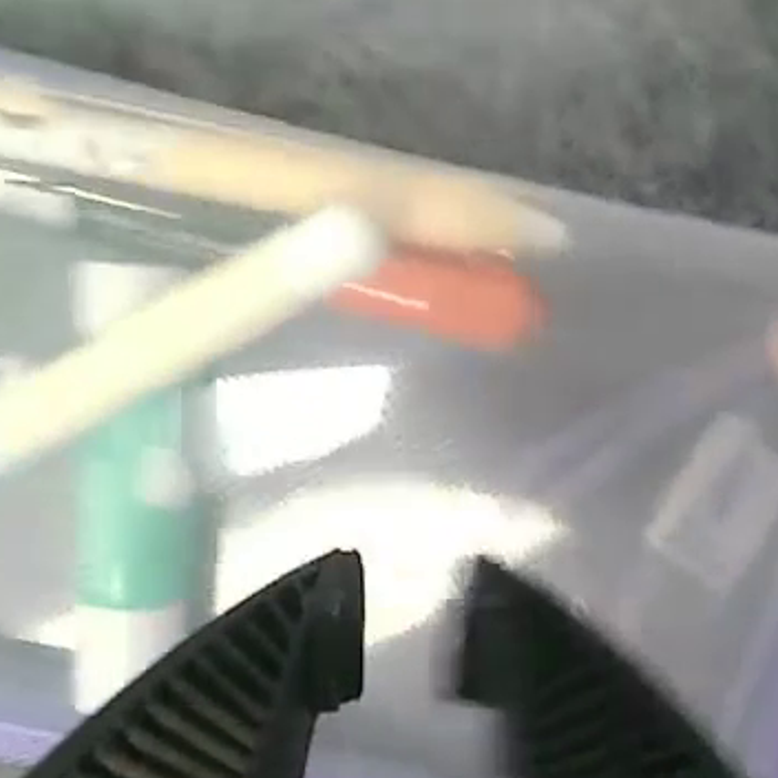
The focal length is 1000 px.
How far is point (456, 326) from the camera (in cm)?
19.7
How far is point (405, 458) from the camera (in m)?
0.200
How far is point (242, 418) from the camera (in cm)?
20.0
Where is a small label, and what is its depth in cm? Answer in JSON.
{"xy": [721, 505], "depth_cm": 19.9}
